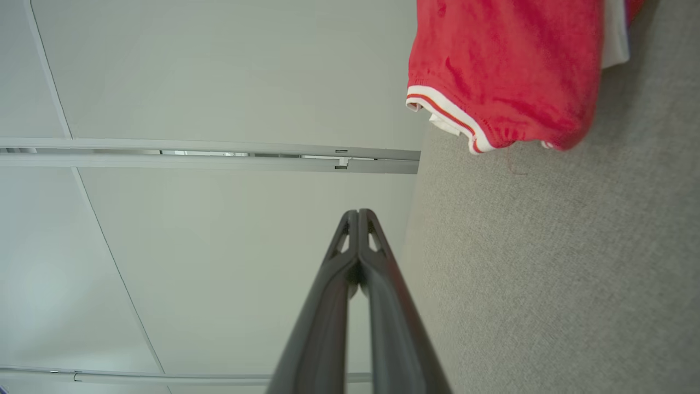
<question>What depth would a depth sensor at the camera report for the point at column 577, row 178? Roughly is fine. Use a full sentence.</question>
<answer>The range from the camera to the point at column 577, row 178 is 13 centimeters.</answer>
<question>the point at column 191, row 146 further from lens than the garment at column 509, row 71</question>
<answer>yes</answer>
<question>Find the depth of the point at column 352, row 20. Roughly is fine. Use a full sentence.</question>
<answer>Measured from the camera, the point at column 352, row 20 is 39 centimeters away.</answer>
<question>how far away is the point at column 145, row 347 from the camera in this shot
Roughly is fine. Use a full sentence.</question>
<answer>The point at column 145, row 347 appears at a camera distance of 61 centimeters.</answer>
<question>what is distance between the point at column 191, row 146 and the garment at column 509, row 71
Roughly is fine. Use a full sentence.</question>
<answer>Taking depth into account, the point at column 191, row 146 and the garment at column 509, row 71 are 45 centimeters apart.</answer>
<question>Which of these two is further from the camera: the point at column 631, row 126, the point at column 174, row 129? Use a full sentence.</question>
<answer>Seen from the camera, of the point at column 631, row 126 and the point at column 174, row 129 the further one is the point at column 174, row 129.</answer>
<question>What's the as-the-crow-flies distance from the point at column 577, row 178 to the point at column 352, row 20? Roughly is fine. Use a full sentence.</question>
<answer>The point at column 352, row 20 lies at a distance from the point at column 577, row 178 of about 37 centimeters.</answer>
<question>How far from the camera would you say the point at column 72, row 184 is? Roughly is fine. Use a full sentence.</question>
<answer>The camera is separated from the point at column 72, row 184 by 45 centimeters.</answer>
